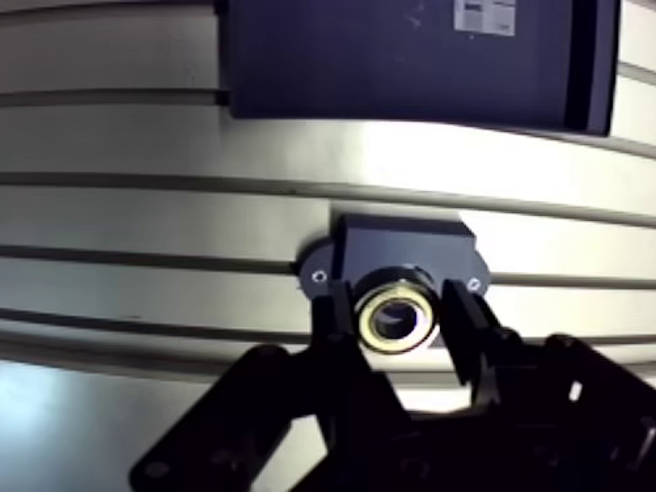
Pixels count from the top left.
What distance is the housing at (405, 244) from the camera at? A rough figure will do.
Roughly 275 millimeters

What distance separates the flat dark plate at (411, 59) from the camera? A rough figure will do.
Roughly 252 millimeters

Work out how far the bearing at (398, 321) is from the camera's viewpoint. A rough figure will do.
Roughly 185 millimeters

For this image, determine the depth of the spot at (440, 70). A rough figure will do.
Roughly 255 millimeters

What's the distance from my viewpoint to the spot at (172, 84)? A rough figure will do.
Roughly 253 millimeters

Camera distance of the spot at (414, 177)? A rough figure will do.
Roughly 284 millimeters

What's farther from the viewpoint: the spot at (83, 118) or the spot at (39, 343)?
The spot at (39, 343)

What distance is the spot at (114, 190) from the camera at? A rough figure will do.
Roughly 273 millimeters

